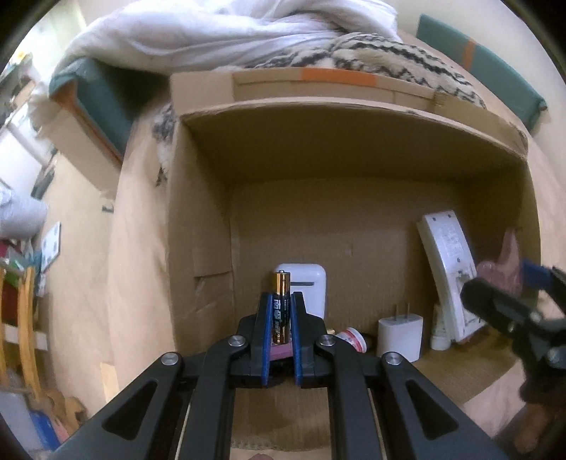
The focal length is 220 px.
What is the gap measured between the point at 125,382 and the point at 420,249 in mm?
355

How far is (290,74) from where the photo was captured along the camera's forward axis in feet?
0.69

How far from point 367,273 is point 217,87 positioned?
0.22m

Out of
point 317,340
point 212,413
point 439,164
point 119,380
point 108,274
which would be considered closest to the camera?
point 212,413

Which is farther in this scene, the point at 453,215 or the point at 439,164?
the point at 453,215

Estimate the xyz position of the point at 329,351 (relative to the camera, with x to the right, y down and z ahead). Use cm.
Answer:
(1.8, 4.2, 7.3)

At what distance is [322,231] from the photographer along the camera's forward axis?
18.8 cm

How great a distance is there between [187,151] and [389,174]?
0.17m

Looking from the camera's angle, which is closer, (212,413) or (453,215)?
(212,413)

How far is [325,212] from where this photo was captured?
0.622 feet

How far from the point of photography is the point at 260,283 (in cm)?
18.6

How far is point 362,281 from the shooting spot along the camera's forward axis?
18.4cm

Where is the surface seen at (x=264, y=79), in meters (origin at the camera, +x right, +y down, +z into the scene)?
(-0.020, -0.199, 0.216)

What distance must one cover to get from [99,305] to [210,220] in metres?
0.93

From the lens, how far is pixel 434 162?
14.0 centimetres

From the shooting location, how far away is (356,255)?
18.6 centimetres

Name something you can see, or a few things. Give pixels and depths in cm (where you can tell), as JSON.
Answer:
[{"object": "open cardboard box", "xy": [318, 149], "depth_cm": 13.6}, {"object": "small pink-lidded jar", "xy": [350, 338]}, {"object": "white earbud case", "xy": [311, 283], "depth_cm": 16.7}, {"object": "white plug charger", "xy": [400, 336], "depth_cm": 15.5}]

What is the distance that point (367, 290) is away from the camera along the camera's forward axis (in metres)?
0.18
